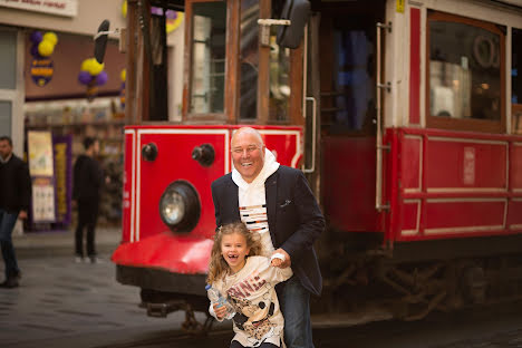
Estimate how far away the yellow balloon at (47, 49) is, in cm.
1667.2
